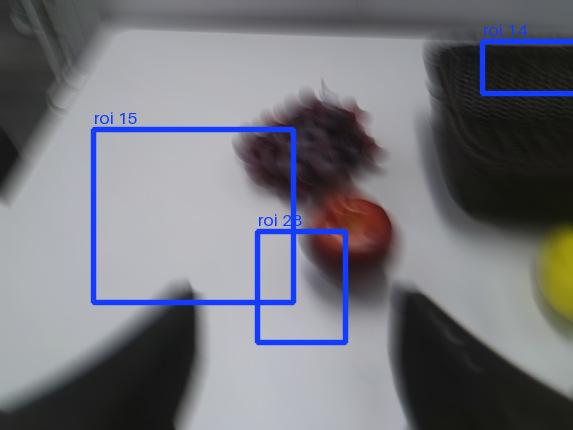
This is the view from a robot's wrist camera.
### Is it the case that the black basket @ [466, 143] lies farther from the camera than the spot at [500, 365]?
yes

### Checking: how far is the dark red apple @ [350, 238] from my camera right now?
31.5 centimeters

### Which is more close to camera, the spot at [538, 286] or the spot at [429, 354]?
the spot at [429, 354]

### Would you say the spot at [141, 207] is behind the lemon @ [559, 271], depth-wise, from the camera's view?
yes

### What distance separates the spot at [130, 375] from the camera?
7.6 centimeters

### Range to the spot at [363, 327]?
34.8 centimeters

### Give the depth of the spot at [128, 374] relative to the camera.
7.7 centimeters

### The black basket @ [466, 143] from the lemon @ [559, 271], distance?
11.8 centimeters

